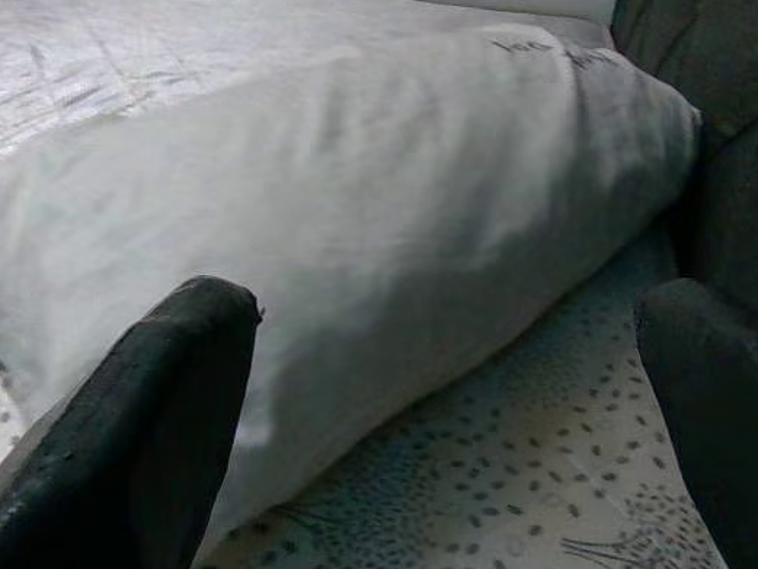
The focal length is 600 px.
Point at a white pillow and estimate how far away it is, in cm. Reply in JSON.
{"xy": [408, 195], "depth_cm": 32.0}
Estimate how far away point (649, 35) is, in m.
0.842
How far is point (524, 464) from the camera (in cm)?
35.1
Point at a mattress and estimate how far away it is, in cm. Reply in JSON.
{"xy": [524, 494], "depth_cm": 33.5}
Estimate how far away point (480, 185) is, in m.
0.348
